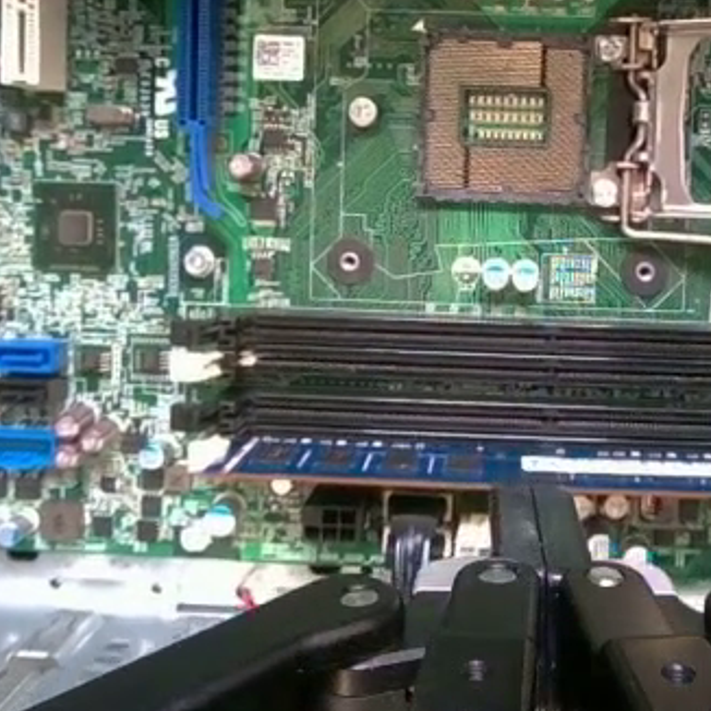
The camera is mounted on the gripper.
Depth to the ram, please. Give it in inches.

8.1

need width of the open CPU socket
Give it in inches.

1.6

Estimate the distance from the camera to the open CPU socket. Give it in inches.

8.6

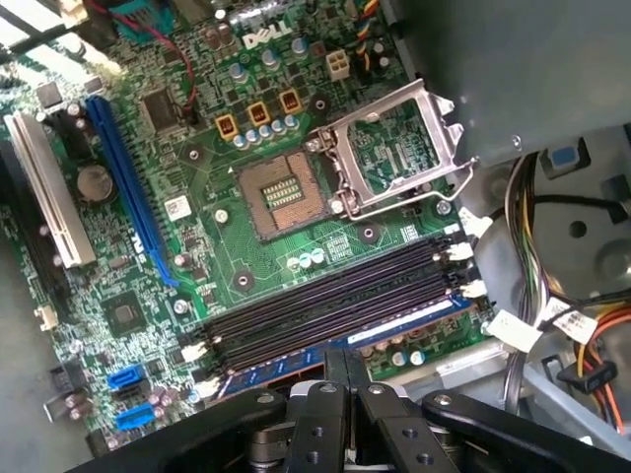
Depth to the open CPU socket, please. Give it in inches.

8.5

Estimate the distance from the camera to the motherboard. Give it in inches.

8.7

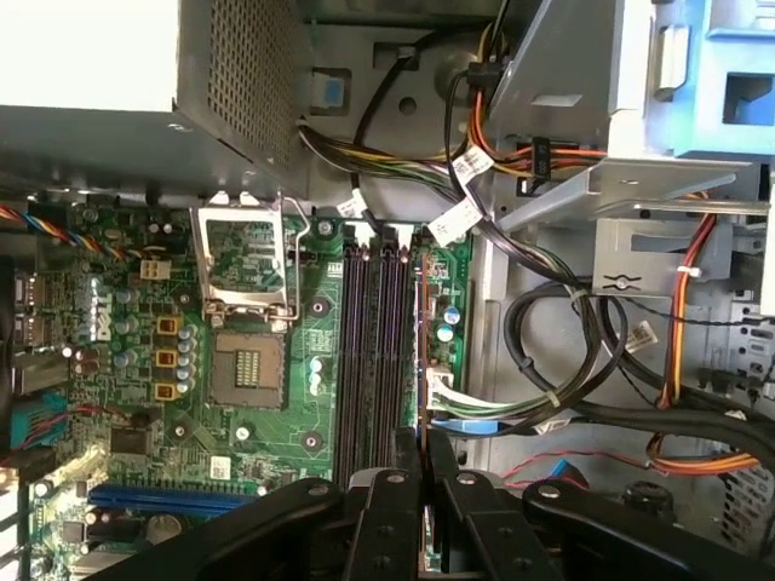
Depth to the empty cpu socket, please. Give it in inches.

10.5

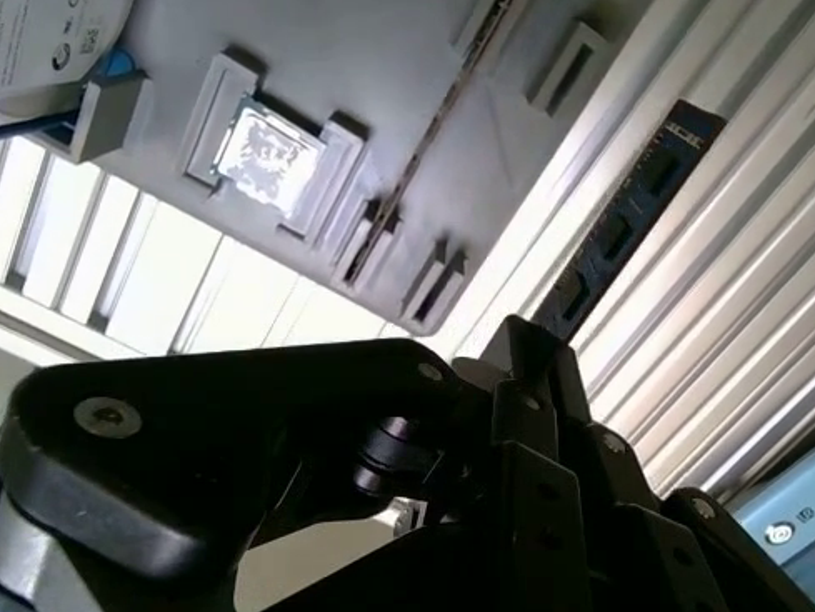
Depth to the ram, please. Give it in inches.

5.6

